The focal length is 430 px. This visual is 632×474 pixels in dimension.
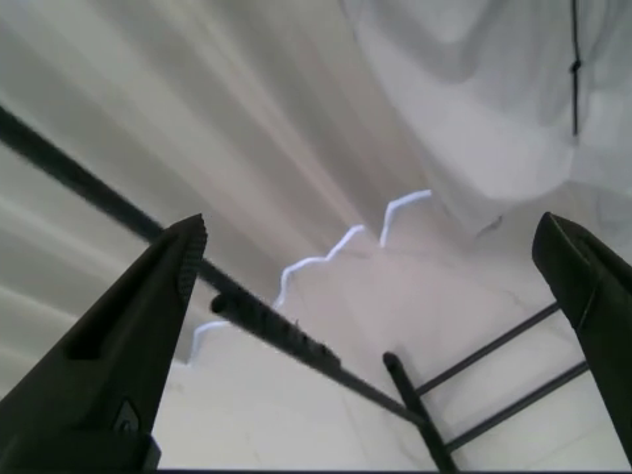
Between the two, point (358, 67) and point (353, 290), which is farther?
point (353, 290)

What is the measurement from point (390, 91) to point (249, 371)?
106.9cm

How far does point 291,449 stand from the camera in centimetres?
114.5

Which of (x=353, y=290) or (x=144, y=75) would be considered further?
(x=353, y=290)

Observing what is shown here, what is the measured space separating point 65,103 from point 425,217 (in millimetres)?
1005

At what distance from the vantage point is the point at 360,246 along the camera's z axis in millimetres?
1420

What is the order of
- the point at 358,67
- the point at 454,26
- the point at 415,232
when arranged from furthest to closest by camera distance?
1. the point at 415,232
2. the point at 358,67
3. the point at 454,26

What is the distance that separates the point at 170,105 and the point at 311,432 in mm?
900

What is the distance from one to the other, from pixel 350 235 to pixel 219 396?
26.76 inches

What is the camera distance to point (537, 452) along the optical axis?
2.834 ft

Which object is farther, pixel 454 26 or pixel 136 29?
pixel 136 29

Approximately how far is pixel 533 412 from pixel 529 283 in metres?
0.318

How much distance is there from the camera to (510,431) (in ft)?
2.981

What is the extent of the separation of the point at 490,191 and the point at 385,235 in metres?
0.820

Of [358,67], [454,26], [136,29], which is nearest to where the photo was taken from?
[454,26]

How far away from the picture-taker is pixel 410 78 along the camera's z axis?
1.723 feet

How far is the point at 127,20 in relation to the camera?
837 millimetres

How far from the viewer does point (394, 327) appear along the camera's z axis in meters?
1.194

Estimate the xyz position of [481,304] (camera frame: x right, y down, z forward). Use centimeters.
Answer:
(43.9, 17.9, 109.6)

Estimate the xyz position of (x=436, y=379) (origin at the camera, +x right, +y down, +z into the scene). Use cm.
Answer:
(30.6, 36.0, 104.9)

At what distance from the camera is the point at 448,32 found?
0.446 metres

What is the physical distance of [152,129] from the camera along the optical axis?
100.3cm

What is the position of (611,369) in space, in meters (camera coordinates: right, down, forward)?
(0.082, 0.037, 0.111)
